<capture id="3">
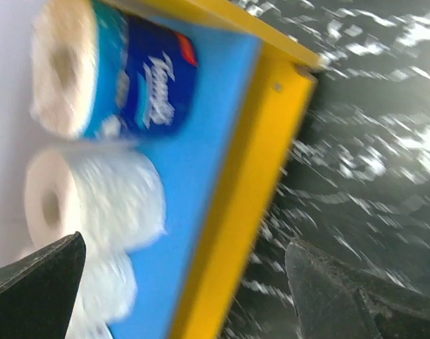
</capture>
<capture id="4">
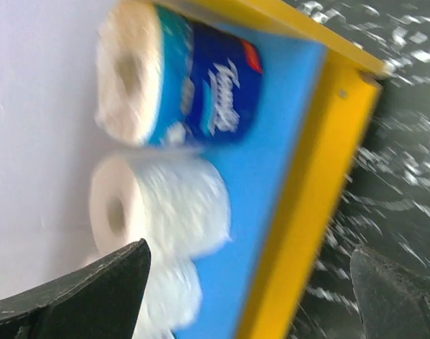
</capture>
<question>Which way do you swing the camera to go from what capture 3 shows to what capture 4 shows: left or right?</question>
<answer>left</answer>
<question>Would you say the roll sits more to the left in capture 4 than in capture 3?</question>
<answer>no</answer>
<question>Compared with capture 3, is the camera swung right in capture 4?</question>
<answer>no</answer>
